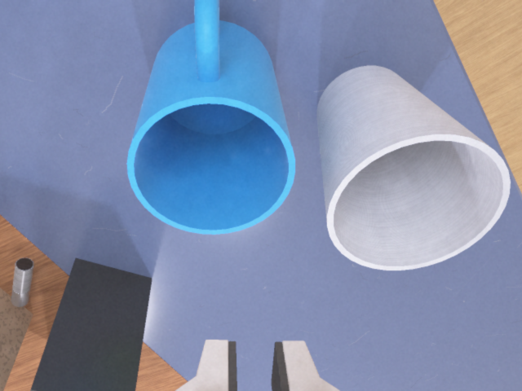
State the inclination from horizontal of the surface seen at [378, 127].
83 degrees.
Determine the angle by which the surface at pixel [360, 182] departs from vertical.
7 degrees.
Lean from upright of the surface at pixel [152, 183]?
0 degrees.
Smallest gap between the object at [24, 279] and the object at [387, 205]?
9.9 inches.
